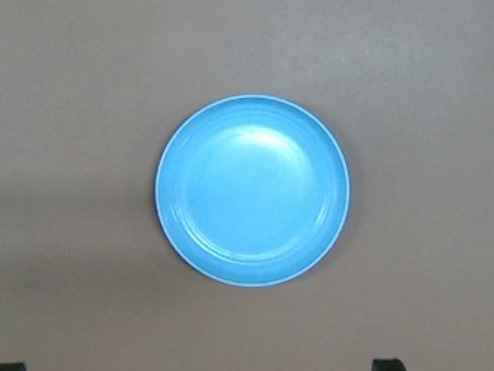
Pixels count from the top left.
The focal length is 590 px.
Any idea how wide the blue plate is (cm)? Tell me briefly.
Edge to edge, the blue plate spans 19.9 cm.
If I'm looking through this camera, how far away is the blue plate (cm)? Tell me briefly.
The distance between the lens and the blue plate is 61.6 cm.
